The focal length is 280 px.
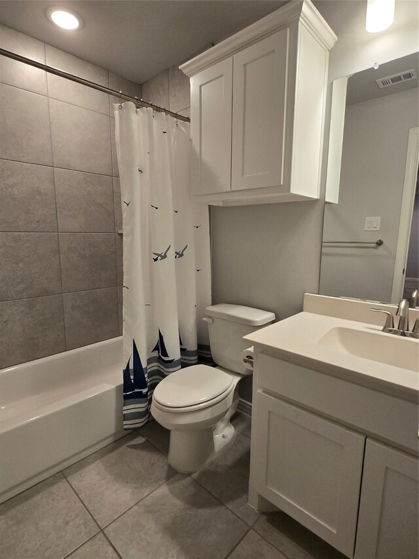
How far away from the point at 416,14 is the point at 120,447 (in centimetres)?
253

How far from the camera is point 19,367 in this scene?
186cm

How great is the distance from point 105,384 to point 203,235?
112 centimetres

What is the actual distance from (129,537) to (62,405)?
663 mm

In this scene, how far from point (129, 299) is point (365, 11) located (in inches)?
70.6

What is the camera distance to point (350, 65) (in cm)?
133

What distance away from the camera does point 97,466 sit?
1.53 meters

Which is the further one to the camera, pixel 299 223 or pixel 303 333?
pixel 299 223

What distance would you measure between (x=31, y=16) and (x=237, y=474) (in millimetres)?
2768

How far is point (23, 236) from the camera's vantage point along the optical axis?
1.86 metres

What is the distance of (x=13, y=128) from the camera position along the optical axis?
5.80 feet

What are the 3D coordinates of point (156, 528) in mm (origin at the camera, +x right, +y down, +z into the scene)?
(-227, 1058, 1205)

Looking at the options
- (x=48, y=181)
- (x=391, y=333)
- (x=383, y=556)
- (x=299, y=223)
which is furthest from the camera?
(x=48, y=181)

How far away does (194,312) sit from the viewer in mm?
1930

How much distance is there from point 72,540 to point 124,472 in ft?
1.17

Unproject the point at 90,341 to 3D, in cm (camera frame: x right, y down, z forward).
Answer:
(-94, 49, 225)

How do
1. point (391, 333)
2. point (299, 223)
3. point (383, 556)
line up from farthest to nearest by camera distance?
point (299, 223)
point (391, 333)
point (383, 556)

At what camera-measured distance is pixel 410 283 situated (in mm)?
1240

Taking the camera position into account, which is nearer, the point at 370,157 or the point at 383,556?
the point at 383,556

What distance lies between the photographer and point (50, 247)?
1981 millimetres

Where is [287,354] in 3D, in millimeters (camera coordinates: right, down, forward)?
(279, 266, 1009)

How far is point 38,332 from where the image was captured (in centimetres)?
197

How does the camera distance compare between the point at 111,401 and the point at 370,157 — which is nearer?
the point at 370,157
